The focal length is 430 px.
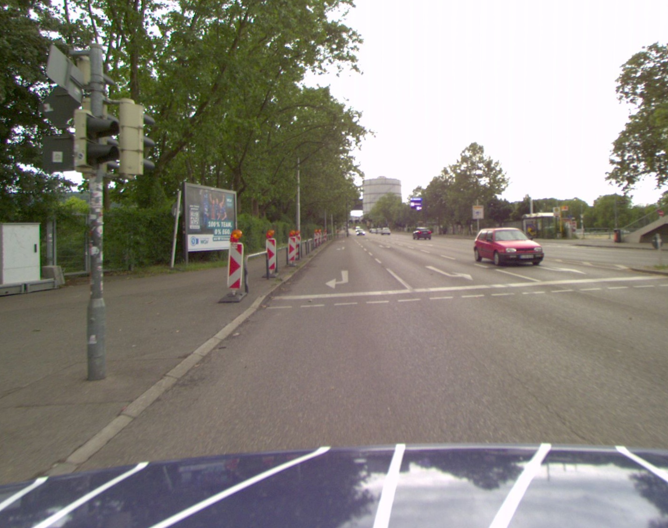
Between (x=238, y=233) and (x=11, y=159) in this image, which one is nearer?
(x=11, y=159)

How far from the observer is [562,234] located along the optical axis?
132 ft

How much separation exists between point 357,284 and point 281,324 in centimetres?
541

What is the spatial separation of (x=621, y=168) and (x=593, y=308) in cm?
3539

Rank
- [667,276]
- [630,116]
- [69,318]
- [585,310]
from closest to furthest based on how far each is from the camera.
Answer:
1. [585,310]
2. [69,318]
3. [667,276]
4. [630,116]

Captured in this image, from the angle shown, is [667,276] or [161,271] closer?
[667,276]

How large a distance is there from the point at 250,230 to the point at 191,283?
13.5m

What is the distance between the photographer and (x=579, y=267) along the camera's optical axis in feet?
47.6

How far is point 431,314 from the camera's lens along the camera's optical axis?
27.4ft

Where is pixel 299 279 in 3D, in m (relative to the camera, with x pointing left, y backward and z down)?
(1.08, -15.86, 0.51)

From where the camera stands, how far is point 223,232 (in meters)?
20.4

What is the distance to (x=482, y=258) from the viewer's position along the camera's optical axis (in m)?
17.0

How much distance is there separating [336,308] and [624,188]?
119 feet

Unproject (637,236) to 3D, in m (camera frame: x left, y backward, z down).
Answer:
(-22.61, -28.66, -1.95)

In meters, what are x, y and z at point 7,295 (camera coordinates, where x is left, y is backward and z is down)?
(7.62, -11.80, 0.69)

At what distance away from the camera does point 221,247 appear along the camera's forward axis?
20.2 metres

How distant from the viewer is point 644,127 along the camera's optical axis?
31500mm

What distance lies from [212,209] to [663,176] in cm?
3342

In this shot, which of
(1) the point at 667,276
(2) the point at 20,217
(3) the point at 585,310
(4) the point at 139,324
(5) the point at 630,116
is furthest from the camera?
(5) the point at 630,116

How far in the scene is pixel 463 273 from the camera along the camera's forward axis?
14533 mm

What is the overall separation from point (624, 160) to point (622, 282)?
28.9 metres

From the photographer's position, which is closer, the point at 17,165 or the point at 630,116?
the point at 17,165

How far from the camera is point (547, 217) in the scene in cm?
4230
